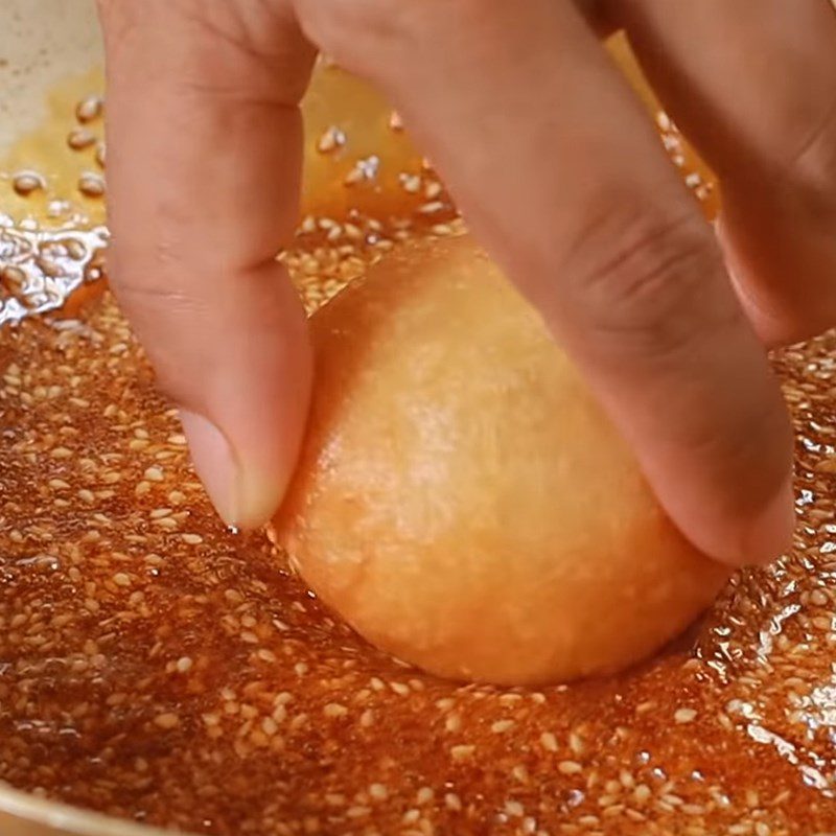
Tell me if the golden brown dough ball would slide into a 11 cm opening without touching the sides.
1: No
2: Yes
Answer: 2
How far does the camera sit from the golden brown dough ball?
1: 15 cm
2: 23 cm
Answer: 2
